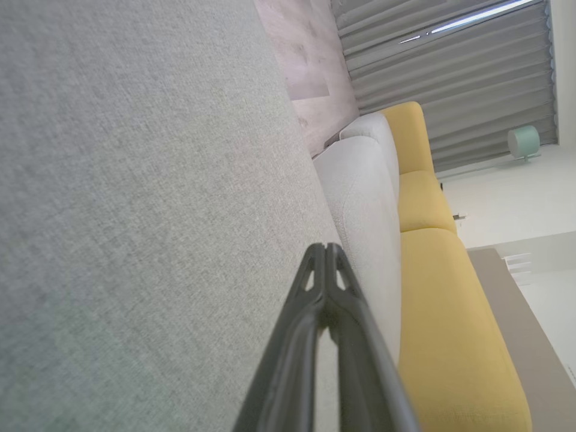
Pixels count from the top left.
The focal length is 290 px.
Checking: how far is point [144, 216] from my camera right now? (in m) Estimated at 0.139 m.
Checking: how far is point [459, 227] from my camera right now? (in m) Estimated at 2.077 m.
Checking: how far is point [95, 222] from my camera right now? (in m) Estimated at 0.121 m.
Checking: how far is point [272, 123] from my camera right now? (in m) Estimated at 0.286 m.
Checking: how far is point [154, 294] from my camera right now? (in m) Estimated at 0.135 m.
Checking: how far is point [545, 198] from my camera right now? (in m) Estimated at 1.980 m.
